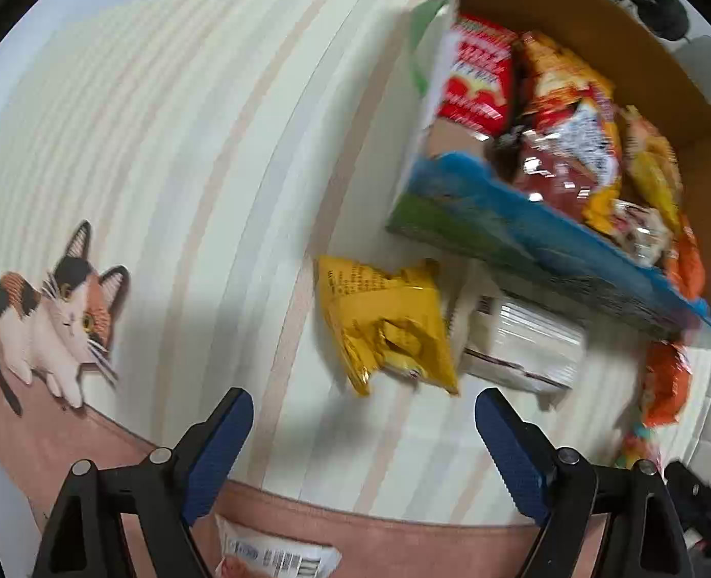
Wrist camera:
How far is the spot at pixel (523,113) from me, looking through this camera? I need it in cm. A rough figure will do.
Looks like 17 centimeters.
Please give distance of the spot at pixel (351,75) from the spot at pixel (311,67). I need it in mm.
I get 34 millimeters.
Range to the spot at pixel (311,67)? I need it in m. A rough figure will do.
It's 0.20 meters away.
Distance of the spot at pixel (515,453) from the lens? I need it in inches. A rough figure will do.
Its depth is about 3 inches.
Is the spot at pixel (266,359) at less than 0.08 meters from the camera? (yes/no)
no
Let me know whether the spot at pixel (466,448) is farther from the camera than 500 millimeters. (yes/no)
no
